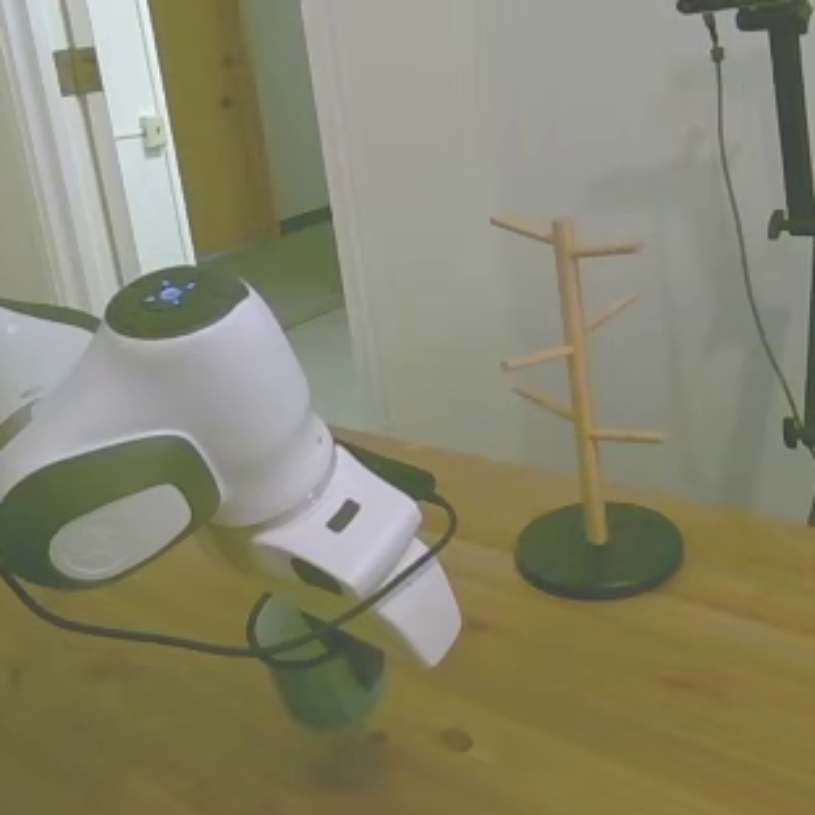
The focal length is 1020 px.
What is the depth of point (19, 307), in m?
0.590
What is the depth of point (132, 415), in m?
0.497
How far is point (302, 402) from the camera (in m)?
0.546
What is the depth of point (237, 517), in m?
0.554
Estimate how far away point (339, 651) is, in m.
0.691
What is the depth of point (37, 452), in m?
0.492
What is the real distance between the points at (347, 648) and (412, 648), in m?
0.117
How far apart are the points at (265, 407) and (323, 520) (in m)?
0.082
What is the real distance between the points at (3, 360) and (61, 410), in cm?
8.7
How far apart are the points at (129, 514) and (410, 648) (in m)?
0.188
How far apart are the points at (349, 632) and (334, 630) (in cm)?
1.9
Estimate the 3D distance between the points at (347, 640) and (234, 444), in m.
0.215
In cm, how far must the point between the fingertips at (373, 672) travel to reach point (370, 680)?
1.7
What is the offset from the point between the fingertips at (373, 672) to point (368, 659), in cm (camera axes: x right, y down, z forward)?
-0.3, -2.0, -3.1
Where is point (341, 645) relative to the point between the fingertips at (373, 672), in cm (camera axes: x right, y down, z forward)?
-2.0, -3.0, -3.4
